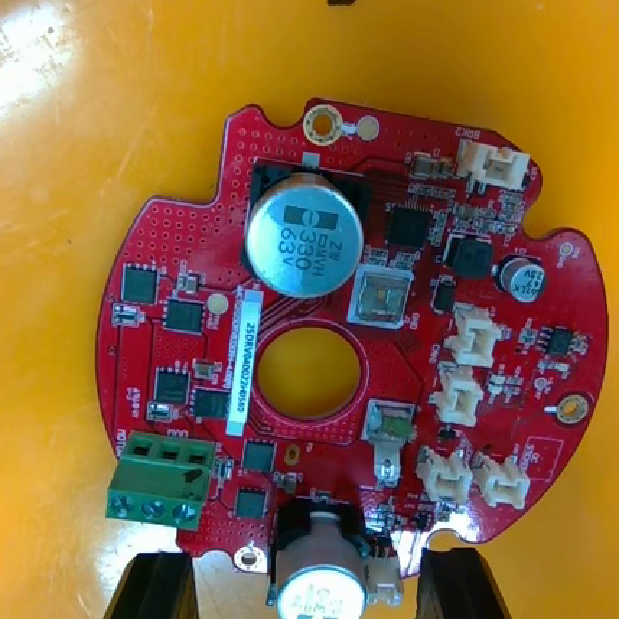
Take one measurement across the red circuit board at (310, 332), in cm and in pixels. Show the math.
True size ≈ 9.0 cm
Edges: (101, 312), (604, 361)
Size in pixels = √((604 - 101)² + (361 - 312)²) = 505 px
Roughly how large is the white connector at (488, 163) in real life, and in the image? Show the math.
True size ≈ 1.0 cm
Edges: (458, 156), (525, 173)
Size in pixels = √((525 - 458)² + (173 - 156)²) = 69 px
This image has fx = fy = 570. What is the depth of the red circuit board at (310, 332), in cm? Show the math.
Distance = focal length × true size / size in pixels = 570 × 9.0 / 505 = 10.2 cm
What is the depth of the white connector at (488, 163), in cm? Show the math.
Distance = focal length × true size / size in pixels = 570 × 1.0 / 69 = 8.3 cm
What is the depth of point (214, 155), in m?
0.092
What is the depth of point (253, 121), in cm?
8.7
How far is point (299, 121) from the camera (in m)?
0.088
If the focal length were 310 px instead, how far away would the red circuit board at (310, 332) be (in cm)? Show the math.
Distance = focal length × true size / size in pixels = 310 × 9.0 / 505 = 5.5 cm
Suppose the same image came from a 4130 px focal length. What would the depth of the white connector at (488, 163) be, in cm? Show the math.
Distance = focal length × true size / size in pixels = 4130 × 1.0 / 69 = 59.9 cm
